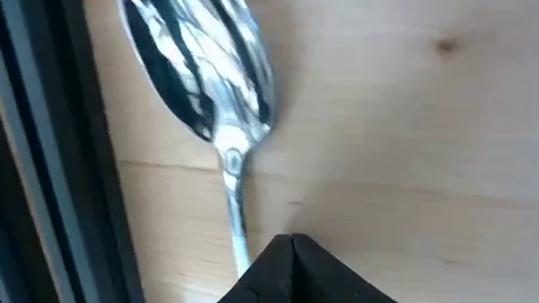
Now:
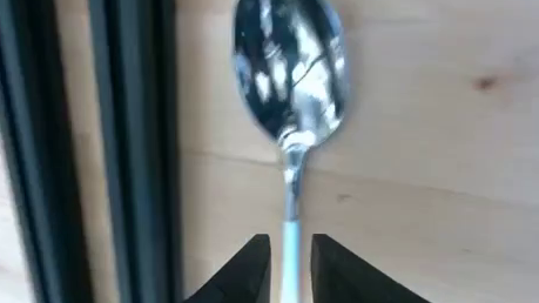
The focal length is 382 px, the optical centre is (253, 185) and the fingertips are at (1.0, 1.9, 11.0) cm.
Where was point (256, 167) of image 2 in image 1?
[195, 175]
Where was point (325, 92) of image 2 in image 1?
[240, 75]
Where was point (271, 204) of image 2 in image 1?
[218, 217]
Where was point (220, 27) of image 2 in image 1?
[117, 17]
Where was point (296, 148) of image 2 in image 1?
[232, 148]
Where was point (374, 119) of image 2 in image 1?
[315, 105]
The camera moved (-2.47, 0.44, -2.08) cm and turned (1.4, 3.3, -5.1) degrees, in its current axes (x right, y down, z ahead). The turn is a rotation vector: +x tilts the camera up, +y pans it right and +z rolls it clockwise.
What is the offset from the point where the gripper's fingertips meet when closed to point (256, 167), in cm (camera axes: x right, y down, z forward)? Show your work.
Same point in image 1: (195, 175)
Lens distortion: small
Without the rotation = (195, 175) rotated by (-1.4, -3.3, 5.1) degrees = (173, 178)
Disparity in x = 173 - 256 = -83 px
Pixels from centre = 173 - 253 = -80 px
Depth = (focal length × move right - pixels from centre × move ahead) / disparity = (382 × (-2.47) - (-80) × (-2.08)) / (-83) = (-943.54 - 166.4) / (-83) = -1109.94 / (-83) = 13.4 cm
Right of the camera = (x - centre x) × depth / focal length = (256 - 253) × 13.4 / 382 = 0.1 cm
Down from the camera = (y - centre y) × depth / focal length = (167 - 185) × 13.4 / 382 = -0.6 cm
From the fingertips = (right, down, depth) - fingertips = (0.1, -0.6, 13.4) - (1.0, 1.9, 11.0) = (-0.9, -2.5, 2.4) cm
Is that point where the fingertips would close? no
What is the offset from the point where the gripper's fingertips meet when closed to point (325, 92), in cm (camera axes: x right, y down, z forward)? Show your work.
Same point in image 1: (240, 75)
Lens distortion: small
Without the rotation = (240, 75) rotated by (-1.4, -3.3, 5.1) degrees = (227, 83)
Disparity in x = 227 - 325 = -98 px
Pixels from centre = 227 - 253 = -26 px
Depth = (focal length × move right - pixels from centre × move ahead) / disparity = (382 × (-2.47) - (-26) × (-2.08)) / (-98) = (-943.54 - 54.08) / (-98) = -997.62 / (-98) = 10.2 cm
Right of the camera = (x - centre x) × depth / focal length = (325 - 253) × 10.2 / 382 = 1.9 cm
Down from the camera = (y - centre y) × depth / focal length = (92 - 185) × 10.2 / 382 = -2.5 cm
From the fingertips = (right, down, depth) - fingertips = (1.9, -2.5, 10.2) - (1.0, 1.9, 11.0) = (0.9, -4.4, -0.8) cm
Is that point where the fingertips would close? no
